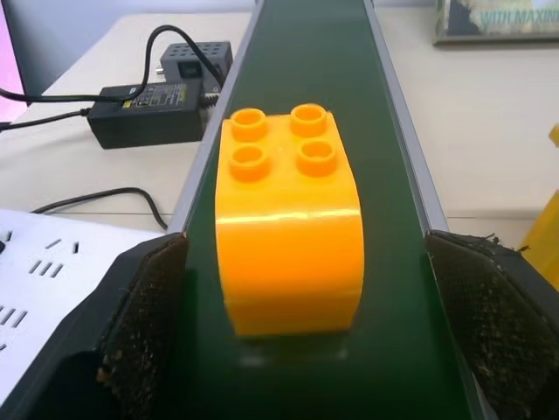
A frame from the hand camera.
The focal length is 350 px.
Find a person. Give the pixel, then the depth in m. There isn't a person in this view.
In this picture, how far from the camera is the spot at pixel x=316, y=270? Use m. 0.075 m
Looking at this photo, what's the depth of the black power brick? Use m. 0.259 m
